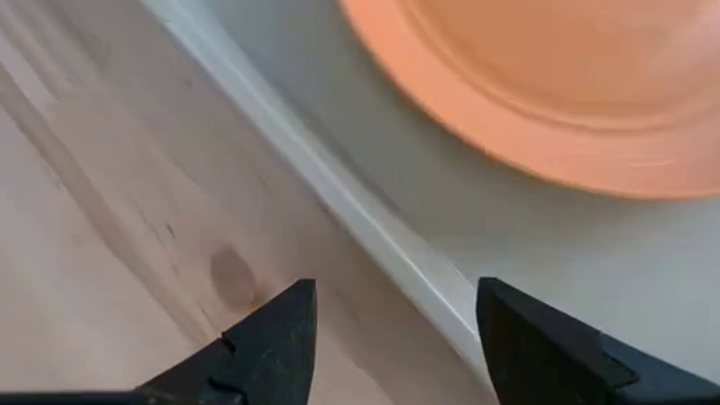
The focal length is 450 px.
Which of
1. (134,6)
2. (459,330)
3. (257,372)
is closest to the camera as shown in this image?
(257,372)

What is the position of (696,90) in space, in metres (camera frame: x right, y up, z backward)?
(0.133, 0.045, -0.181)

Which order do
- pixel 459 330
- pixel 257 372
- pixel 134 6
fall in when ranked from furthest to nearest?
pixel 134 6
pixel 459 330
pixel 257 372

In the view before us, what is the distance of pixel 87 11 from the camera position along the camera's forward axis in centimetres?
19.7

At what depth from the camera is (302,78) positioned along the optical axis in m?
0.194

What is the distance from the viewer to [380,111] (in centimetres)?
19.2

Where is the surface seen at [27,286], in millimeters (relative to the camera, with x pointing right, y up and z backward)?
(-140, -36, -188)

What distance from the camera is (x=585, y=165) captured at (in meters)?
0.167

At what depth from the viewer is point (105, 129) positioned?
193 mm

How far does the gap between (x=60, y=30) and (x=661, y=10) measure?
0.252m

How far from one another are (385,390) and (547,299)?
0.077 metres

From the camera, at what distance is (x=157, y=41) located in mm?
196

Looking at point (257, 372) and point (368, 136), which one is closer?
point (257, 372)

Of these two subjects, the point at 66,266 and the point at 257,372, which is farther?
the point at 66,266

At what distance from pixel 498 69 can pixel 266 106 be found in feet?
0.307

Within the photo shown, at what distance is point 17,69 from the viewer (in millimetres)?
196

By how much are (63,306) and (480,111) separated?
0.611 ft

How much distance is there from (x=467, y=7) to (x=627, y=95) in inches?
2.84

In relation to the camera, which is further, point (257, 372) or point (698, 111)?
point (698, 111)

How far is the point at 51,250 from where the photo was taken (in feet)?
0.621

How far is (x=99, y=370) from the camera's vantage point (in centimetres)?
18.5

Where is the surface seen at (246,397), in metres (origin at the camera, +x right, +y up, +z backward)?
(-0.014, -0.025, -0.057)

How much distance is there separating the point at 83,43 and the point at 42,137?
0.143ft
